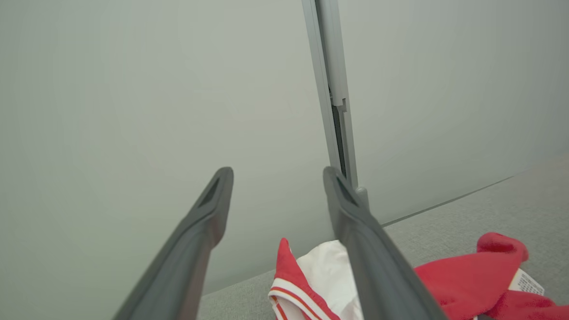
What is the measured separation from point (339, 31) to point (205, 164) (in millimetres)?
426

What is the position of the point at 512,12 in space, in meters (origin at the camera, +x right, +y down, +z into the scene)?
(0.602, -0.391, 0.585)

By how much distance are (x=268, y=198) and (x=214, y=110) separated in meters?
0.249

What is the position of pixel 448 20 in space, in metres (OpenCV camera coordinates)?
(0.402, -0.344, 0.561)

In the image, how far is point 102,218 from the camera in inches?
20.34

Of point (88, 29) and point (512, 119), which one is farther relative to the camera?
point (512, 119)

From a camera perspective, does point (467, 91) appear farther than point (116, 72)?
Yes

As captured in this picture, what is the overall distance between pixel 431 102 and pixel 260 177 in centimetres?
49.7

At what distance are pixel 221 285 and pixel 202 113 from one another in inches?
18.11

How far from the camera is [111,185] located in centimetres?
50.0

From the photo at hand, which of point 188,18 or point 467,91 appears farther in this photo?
point 467,91

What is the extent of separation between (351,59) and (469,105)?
0.390m

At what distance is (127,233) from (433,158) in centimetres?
83.5

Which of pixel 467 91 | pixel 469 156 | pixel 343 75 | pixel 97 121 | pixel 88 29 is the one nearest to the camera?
pixel 88 29

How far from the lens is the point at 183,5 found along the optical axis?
434mm

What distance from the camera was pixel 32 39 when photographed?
0.391 metres

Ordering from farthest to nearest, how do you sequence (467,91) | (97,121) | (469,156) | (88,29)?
(469,156) → (467,91) → (97,121) → (88,29)

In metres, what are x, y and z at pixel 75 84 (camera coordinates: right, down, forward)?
(-0.393, -0.142, 0.430)

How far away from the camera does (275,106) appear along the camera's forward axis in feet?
1.748

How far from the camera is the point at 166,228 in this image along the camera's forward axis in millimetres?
559

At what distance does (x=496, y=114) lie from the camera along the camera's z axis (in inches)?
26.81

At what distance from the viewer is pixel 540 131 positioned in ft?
2.420

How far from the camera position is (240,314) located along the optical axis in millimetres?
292
